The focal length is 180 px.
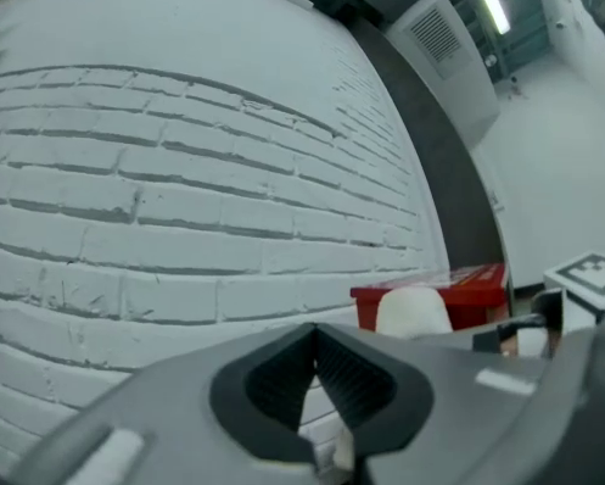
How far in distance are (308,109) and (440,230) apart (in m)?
0.63

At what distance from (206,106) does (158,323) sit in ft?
1.22

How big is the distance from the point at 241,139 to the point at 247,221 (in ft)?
0.53

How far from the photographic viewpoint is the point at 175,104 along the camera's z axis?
0.806 feet

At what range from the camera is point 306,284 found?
0.992ft

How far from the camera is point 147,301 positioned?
0.18m

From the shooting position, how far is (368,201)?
44.9 cm

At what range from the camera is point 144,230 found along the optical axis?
7.72 inches

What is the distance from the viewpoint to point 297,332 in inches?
4.02

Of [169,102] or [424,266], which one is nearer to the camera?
[169,102]

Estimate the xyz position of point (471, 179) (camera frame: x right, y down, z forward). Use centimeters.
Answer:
(61.3, -22.1, 49.7)

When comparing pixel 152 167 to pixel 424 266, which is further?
pixel 424 266

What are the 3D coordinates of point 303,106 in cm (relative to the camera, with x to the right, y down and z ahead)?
(0.2, -35.9, 41.3)

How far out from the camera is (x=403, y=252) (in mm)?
482

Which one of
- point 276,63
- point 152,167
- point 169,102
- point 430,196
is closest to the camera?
point 152,167

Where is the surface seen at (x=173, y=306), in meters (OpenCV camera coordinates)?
(-0.161, 0.081, 0.197)

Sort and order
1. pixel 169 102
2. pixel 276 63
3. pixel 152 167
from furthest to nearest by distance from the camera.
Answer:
pixel 276 63 > pixel 169 102 > pixel 152 167

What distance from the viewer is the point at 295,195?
0.33 meters

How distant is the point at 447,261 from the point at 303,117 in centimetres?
68.1

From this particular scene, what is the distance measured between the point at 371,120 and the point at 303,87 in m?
0.33

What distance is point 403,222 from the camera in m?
0.52

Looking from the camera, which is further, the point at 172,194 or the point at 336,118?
the point at 336,118

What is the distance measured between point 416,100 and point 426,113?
0.372 feet
